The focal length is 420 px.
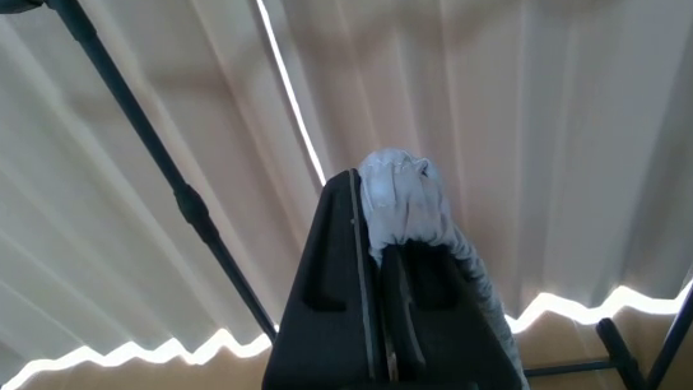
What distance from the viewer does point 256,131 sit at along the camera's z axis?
84.9 centimetres

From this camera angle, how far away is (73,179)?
914mm

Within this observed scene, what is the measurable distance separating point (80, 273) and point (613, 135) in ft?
4.303

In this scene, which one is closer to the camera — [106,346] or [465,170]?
[465,170]

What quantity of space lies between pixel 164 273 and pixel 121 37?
0.714 m

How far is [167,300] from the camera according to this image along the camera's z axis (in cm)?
122.7

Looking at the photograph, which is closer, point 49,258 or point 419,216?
point 419,216

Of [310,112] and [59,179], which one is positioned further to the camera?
[59,179]

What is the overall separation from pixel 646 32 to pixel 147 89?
823 millimetres

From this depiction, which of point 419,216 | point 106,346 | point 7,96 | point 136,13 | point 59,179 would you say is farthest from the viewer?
point 106,346

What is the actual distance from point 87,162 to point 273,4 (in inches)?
21.84

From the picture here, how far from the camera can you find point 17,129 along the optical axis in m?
0.822

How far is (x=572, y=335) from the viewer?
1158mm

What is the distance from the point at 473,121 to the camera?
822mm

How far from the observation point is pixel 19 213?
97.8 centimetres

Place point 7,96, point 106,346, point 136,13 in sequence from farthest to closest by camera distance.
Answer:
point 106,346
point 7,96
point 136,13

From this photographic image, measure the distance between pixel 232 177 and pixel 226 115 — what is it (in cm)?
13.9

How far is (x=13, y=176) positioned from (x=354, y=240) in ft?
3.530

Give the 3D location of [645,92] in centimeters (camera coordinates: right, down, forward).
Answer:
(51.6, -17.7, 74.7)

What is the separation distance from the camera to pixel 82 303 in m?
1.231

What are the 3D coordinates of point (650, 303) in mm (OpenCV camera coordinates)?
(818, 295, 1155)

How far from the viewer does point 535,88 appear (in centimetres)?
74.6

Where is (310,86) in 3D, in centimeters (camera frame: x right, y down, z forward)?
(-6.3, -18.6, 72.3)
